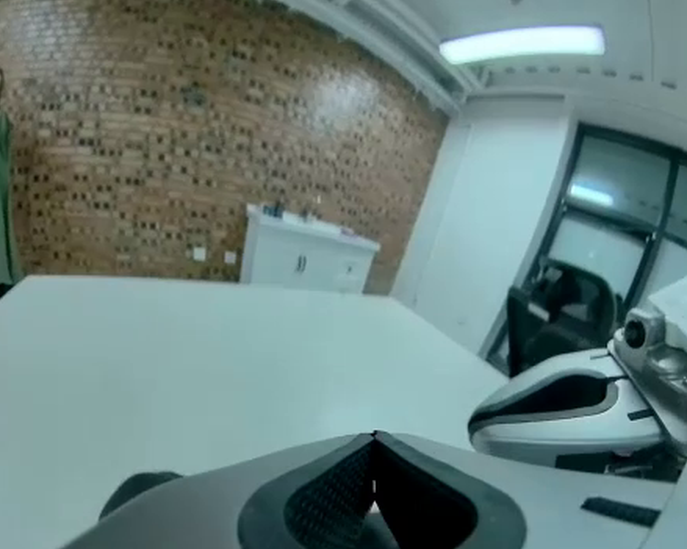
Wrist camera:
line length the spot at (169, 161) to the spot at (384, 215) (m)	1.95
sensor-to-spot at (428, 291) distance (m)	2.46
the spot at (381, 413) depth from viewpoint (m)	0.22
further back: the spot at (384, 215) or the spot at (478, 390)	spot at (384, 215)
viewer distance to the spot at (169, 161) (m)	1.46
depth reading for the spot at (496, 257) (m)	1.88
